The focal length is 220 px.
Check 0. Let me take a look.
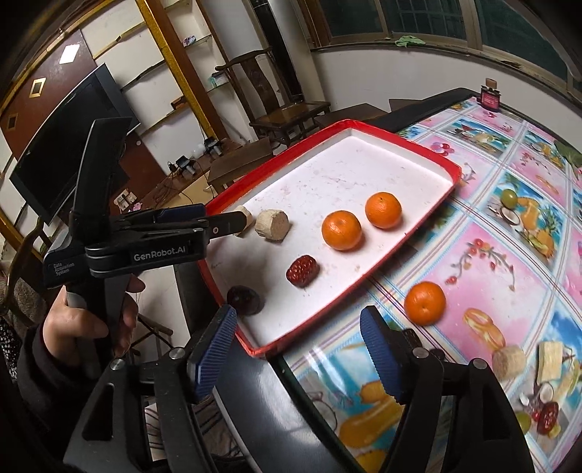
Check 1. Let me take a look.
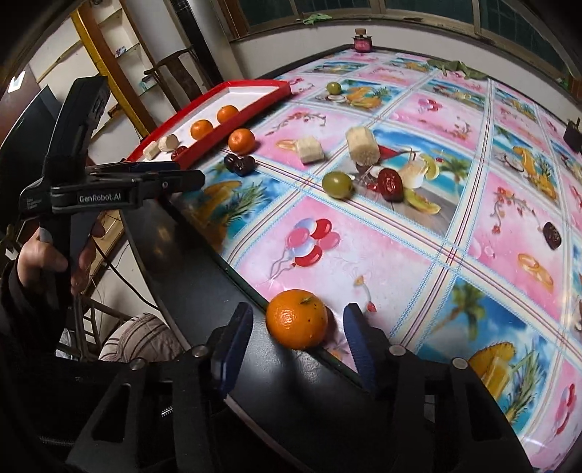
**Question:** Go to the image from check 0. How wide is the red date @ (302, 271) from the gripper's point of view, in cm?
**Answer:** Something like 3.0 cm.

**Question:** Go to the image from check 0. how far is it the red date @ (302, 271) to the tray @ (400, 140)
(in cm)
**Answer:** ~22.8 cm

